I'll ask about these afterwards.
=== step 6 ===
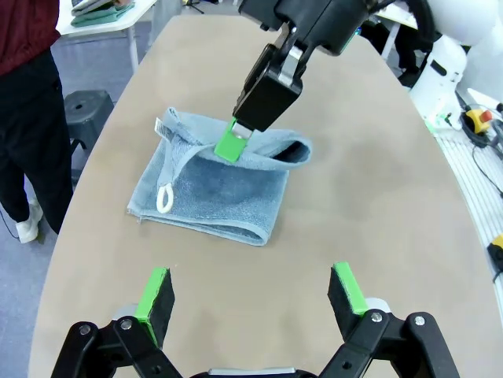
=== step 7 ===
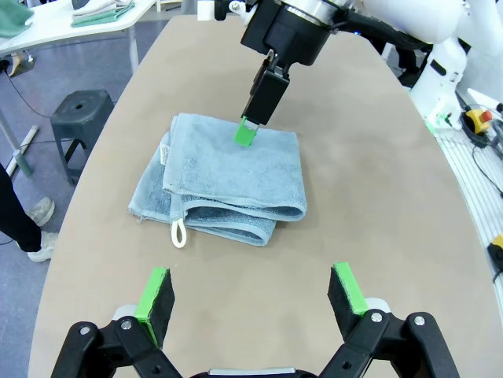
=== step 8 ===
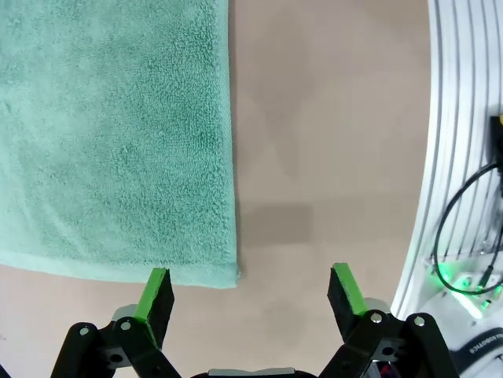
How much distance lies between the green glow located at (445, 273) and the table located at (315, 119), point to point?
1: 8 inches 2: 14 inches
2: 14 inches
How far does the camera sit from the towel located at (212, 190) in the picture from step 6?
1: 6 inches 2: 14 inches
2: 14 inches
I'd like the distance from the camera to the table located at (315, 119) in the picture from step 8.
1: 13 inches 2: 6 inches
2: 6 inches
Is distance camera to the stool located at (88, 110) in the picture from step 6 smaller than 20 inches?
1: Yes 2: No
2: No
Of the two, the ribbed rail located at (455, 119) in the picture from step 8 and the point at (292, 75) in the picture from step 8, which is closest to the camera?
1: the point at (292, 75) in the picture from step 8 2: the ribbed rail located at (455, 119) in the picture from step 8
1: the point at (292, 75) in the picture from step 8
